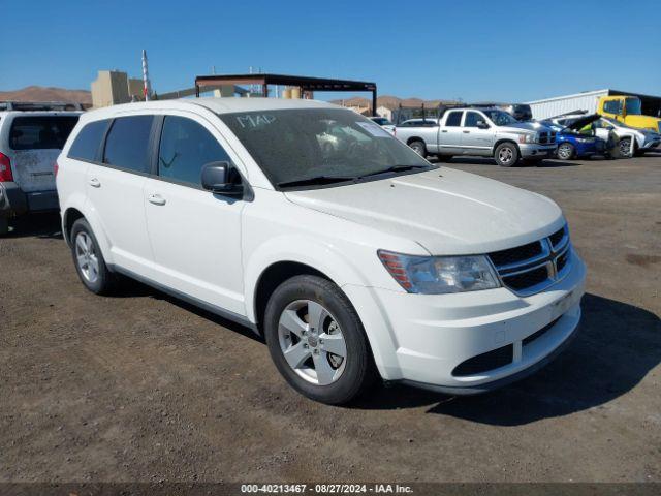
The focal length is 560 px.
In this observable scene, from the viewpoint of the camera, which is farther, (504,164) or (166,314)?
(504,164)

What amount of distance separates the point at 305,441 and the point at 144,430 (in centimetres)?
89

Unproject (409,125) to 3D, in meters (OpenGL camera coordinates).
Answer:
(2.81, 4.36, -19.84)

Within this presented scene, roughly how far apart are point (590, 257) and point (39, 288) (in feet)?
19.0

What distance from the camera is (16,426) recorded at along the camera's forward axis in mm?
3084

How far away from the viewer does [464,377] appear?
276 cm

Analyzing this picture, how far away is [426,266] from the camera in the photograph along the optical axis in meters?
2.73

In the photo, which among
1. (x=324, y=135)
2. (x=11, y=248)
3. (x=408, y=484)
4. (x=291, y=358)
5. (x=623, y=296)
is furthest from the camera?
(x=11, y=248)

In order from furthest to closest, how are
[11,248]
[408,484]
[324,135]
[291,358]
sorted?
[11,248] → [324,135] → [291,358] → [408,484]

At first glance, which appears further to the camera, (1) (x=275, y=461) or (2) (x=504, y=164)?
(2) (x=504, y=164)

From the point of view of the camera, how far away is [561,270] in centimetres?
326

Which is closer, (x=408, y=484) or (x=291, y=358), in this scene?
(x=408, y=484)

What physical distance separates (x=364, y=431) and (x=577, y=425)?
1142 millimetres

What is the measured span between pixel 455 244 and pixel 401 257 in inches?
11.4

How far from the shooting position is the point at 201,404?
3.28 m

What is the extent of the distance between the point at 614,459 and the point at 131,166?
3.78 meters

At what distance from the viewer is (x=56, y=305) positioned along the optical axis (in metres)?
5.02

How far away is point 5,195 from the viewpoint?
7.20 meters

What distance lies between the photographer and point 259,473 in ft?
8.70

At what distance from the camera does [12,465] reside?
2736 mm

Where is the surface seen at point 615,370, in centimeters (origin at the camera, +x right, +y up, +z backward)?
(182, -78, -357)

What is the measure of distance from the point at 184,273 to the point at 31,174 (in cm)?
475

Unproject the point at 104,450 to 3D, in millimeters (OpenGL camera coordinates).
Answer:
(-1154, -1033, -2852)
